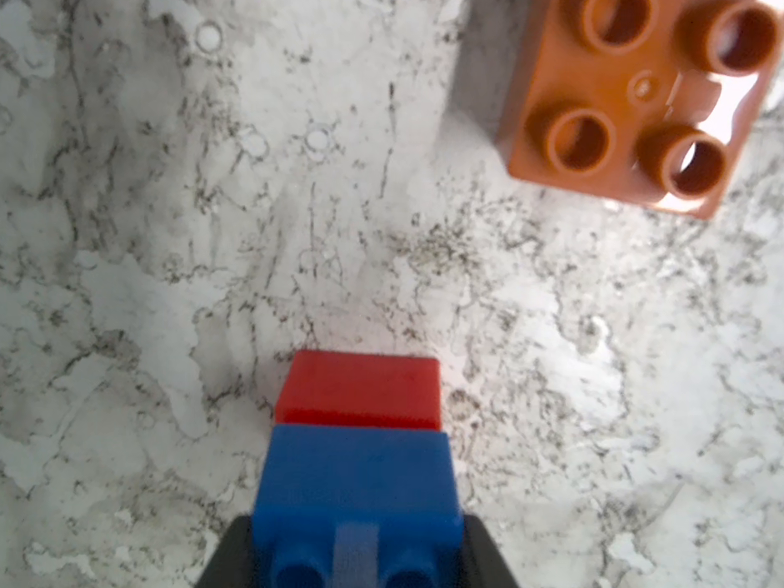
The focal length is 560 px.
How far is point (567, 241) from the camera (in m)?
0.104
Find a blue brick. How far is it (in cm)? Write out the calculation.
Pixel: (357, 505)
Edge pixels: (257, 550), (456, 560)
Apparent size = sqrt((456 - 257)^2 + (560 - 550)^2) = 199 px
True size ≈ 3.0 cm
Distance = focal length * true size / apparent size = 560 * 3.0 / 199 = 8.4 cm
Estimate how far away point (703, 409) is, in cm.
11.3
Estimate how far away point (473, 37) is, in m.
0.094
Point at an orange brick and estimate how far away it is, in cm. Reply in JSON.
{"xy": [652, 43], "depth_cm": 7.5}
